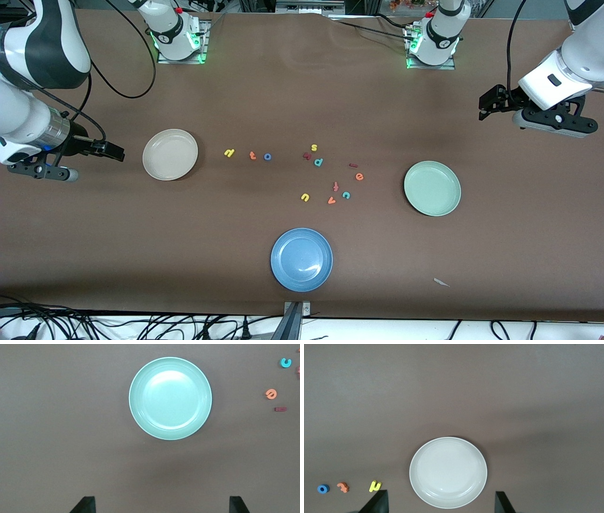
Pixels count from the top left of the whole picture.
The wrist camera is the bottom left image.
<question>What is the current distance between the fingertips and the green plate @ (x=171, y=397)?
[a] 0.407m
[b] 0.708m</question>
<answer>[a]</answer>
